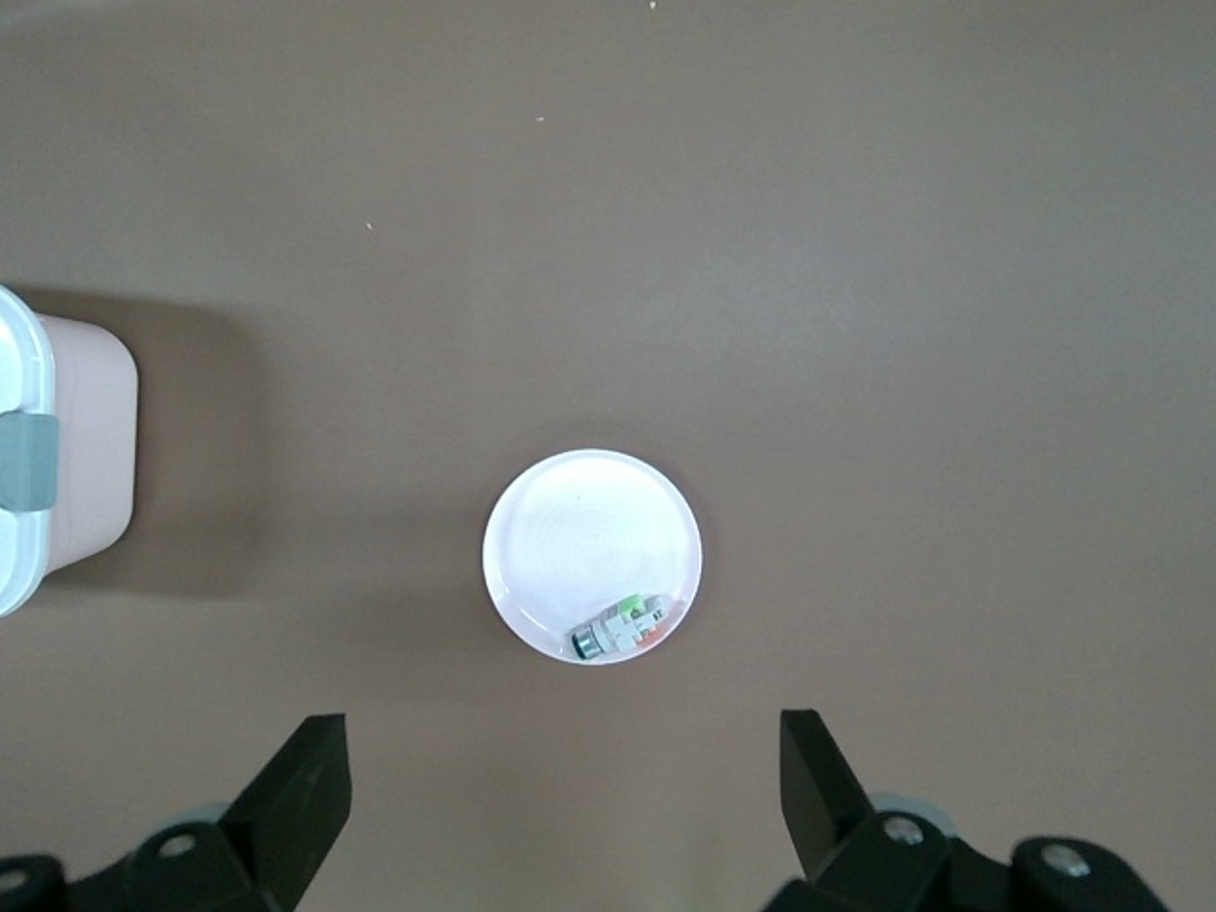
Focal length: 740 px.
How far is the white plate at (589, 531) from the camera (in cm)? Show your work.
Physical span ~ 18.4 cm
Edges: (483, 557), (700, 557)
Span in pixels = 700 - 483 = 217 px
Distance = focal length * physical span / span in pixels = 740 * 18.4 / 217 = 62.7 cm
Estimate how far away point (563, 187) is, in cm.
60.7
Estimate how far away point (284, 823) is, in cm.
12.0
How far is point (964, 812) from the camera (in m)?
0.65
